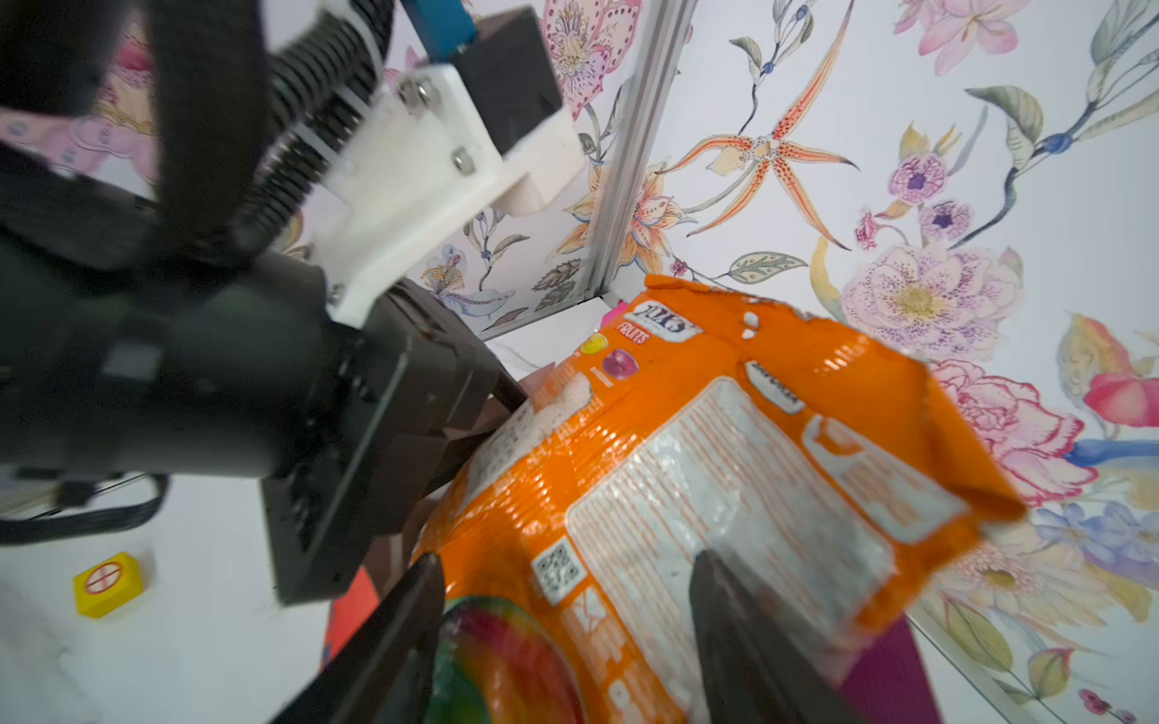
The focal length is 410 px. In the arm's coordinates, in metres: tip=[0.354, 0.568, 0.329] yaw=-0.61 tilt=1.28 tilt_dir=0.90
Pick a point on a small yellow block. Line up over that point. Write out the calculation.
Small yellow block: pixel (110, 584)
Spot straight below the gripper: (559, 597)
Offset right in the image ≈ -0.297 m
Offset up in the image ≈ 0.069 m
Image right, in the arm's axes = (cos(yaw), sin(yaw)) = (cos(-0.61), sin(-0.61)) = (0.820, -0.573)
Image up, in the arm's axes = (-sin(yaw), cos(yaw)) = (0.573, 0.820)
Move = offset right × image right + offset up × image up = -0.297 × (0.820, -0.573) + 0.069 × (0.573, 0.820) = (-0.204, 0.227) m
New position = tip + move = (0.354, 0.568) + (-0.204, 0.227) = (0.150, 0.795) m
Distance to move = √((-0.204)² + 0.227²) = 0.305 m
Lined up to begin with (within 0.02 m)? 0.305 ≥ 0.02, so no
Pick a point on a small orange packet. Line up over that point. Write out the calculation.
Small orange packet: pixel (730, 426)
Spot straight below the gripper: (559, 597)
Offset right in the image ≈ 0.042 m
Offset up in the image ≈ 0.033 m
Image right, in the arm's axes = (cos(yaw), sin(yaw)) = (cos(-0.61), sin(-0.61)) = (0.820, -0.573)
Image up, in the arm's axes = (-sin(yaw), cos(yaw)) = (0.573, 0.820)
Move = offset right × image right + offset up × image up = 0.042 × (0.820, -0.573) + 0.033 × (0.573, 0.820) = (0.053, 0.003) m
New position = tip + move = (0.354, 0.568) + (0.053, 0.003) = (0.407, 0.571) m
Distance to move = √(0.053² + 0.003²) = 0.053 m
Lined up to begin with (within 0.02 m)? 0.053 ≥ 0.02, so no
